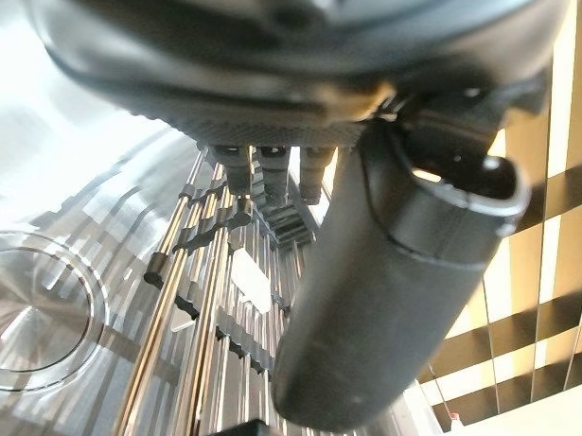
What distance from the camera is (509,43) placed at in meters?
0.047

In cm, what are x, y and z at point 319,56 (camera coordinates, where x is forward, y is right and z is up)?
(4.8, 0.5, 2.7)

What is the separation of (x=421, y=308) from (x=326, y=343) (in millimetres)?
25

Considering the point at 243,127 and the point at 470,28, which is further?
the point at 243,127

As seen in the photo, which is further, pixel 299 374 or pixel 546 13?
pixel 299 374

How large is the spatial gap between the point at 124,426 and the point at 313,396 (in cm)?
8.3

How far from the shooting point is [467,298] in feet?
0.185

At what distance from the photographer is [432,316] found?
58mm

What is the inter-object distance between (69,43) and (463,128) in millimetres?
69

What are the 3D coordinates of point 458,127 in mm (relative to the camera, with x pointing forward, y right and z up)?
(54, 32, 17)

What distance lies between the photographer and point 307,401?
0.078 meters

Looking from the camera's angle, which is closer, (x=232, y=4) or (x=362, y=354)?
(x=232, y=4)

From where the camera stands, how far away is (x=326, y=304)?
6.5 cm

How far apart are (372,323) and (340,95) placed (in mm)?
47

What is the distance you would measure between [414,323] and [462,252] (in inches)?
0.75

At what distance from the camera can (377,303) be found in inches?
2.29

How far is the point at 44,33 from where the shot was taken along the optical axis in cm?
4.8

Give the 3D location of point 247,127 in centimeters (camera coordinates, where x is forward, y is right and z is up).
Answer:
(6.9, -1.0, 2.1)

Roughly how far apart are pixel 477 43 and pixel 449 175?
0.078 ft

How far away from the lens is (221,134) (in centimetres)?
7.5

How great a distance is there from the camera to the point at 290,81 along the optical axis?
5.2 cm
